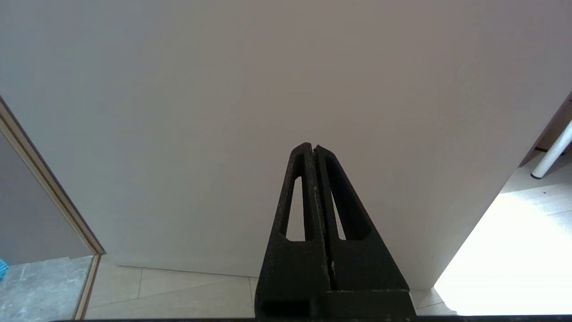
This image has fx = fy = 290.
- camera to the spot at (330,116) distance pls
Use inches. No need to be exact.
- 19 inches
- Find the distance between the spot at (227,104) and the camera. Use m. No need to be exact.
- 0.48 meters
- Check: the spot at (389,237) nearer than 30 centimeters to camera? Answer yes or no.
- no
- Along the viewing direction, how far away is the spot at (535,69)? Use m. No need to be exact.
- 0.41 meters
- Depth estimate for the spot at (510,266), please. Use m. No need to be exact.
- 0.93 meters
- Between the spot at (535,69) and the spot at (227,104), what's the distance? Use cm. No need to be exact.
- 46 centimeters
